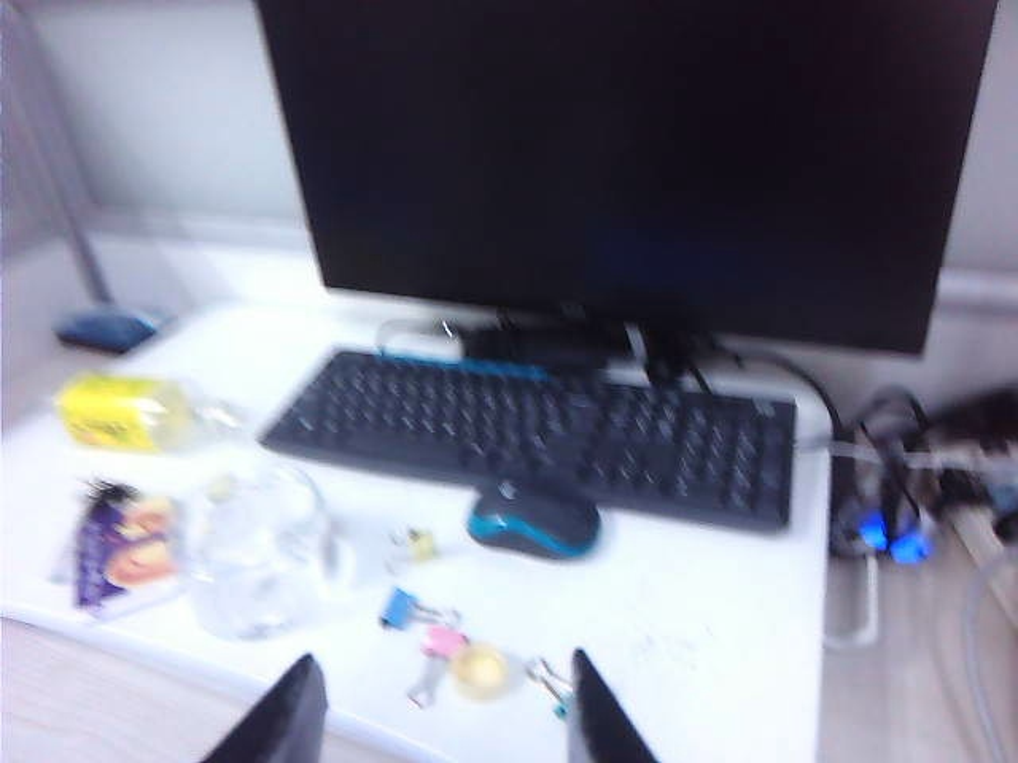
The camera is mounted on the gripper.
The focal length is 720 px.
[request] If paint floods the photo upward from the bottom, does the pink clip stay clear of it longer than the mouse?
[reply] no
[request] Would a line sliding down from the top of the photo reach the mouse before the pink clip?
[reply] yes
